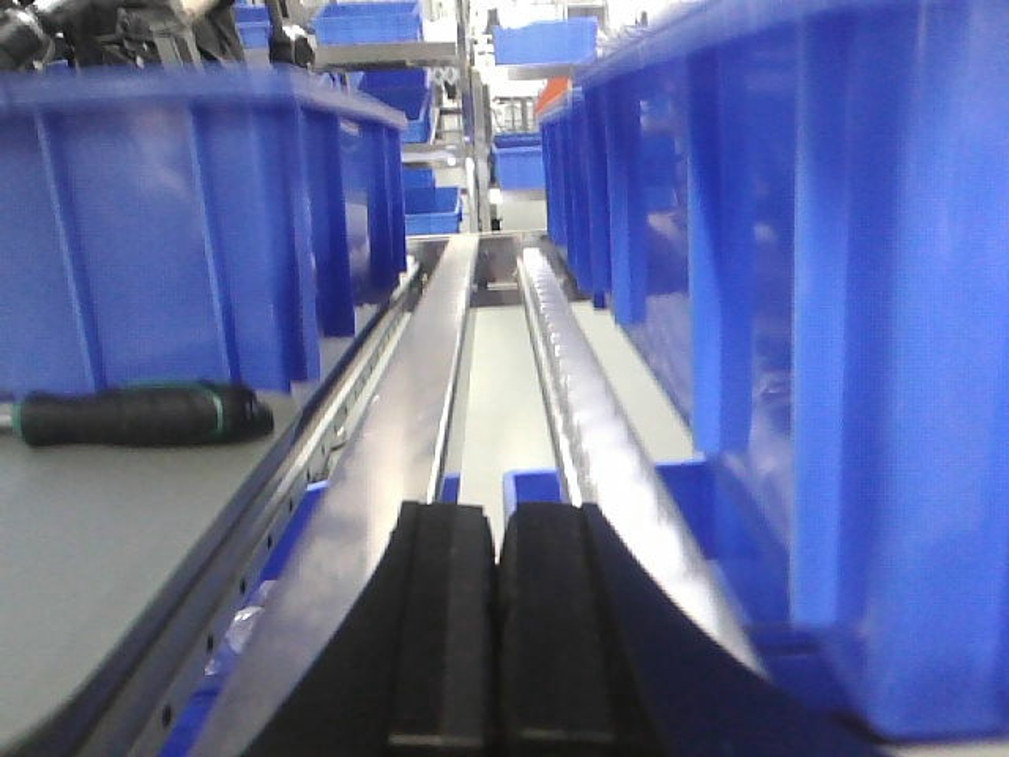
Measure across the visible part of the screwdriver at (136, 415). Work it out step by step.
Physical size ≈ 2.6 cm
Opposite edges: (136, 387), (136, 445)
Apparent size = 445 - 387 = 58 px
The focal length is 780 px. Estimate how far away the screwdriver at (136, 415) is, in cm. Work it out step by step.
Depth = focal length * physical size / apparent size = 780 * 2.6 / 58 = 35.0 cm
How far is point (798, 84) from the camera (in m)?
0.19
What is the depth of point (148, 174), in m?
0.35
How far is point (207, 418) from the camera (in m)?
0.34
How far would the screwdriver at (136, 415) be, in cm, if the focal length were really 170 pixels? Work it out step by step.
Depth = focal length * physical size / apparent size = 170 * 2.6 / 58 = 7.6 cm
